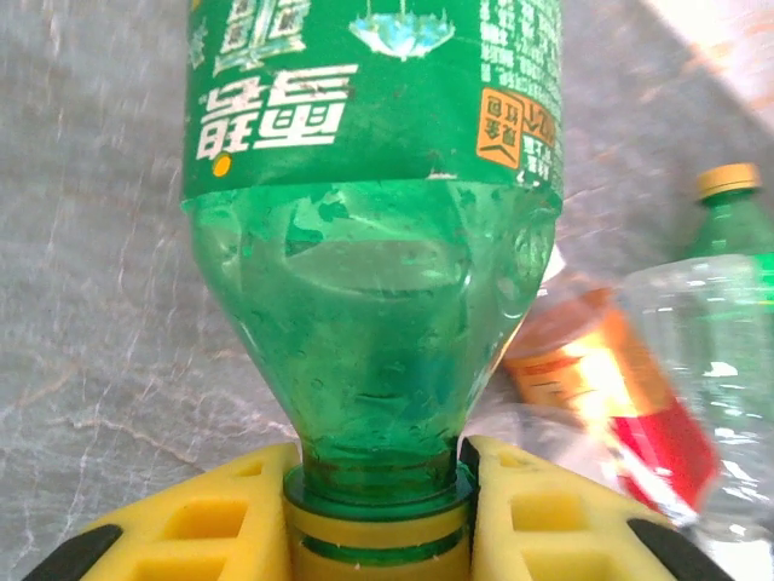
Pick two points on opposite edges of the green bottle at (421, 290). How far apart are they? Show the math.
Real size ≈ 5.3 cm
Edges: (212, 290), (536, 290)
Size in pixels = 536 - 212 = 324 px
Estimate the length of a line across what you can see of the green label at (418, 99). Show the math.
Real size ≈ 5.9 cm
Edges: (188, 99), (560, 99)
Size in pixels = 560 - 188 = 372 px
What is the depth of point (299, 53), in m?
0.062
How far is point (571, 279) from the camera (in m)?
0.269
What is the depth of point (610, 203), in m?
0.297
